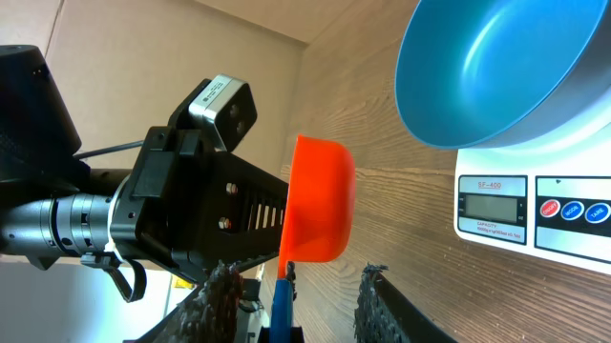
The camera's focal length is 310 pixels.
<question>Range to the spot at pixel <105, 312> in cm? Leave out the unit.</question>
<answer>336.4</answer>
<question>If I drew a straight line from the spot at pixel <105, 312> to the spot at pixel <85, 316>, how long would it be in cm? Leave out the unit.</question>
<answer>18.6</answer>
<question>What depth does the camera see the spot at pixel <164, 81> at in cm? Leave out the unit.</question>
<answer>86.5</answer>
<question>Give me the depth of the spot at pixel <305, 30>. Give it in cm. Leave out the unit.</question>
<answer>87.7</answer>
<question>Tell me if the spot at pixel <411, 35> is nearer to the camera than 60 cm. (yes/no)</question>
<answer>yes</answer>
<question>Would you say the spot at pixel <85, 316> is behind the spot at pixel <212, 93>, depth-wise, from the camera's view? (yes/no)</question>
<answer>yes</answer>
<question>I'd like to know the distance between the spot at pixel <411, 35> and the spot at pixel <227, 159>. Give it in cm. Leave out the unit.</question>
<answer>21.9</answer>
